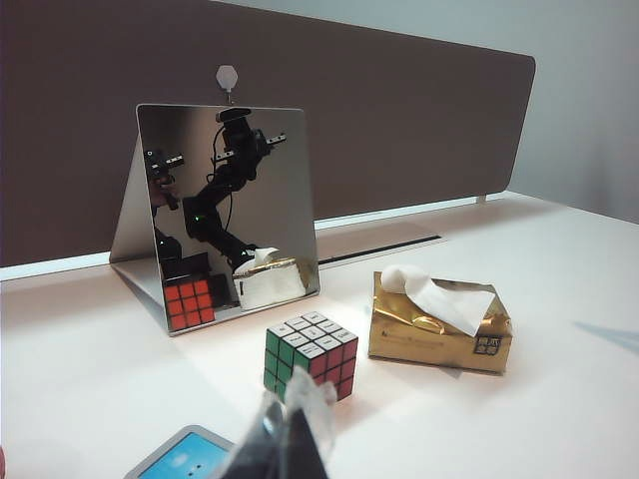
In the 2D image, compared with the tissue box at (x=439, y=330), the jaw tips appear lower.
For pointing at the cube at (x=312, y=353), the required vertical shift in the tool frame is down.
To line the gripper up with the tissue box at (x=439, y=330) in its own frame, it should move 11.4 cm right and 20.7 cm down.
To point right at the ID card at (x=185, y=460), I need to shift 9.1 cm left and 20.8 cm down.
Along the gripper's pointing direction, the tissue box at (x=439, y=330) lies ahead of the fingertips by 27.5 cm.
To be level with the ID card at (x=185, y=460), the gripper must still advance 13.8 cm.
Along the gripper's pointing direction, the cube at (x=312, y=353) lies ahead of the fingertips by 20.2 cm.
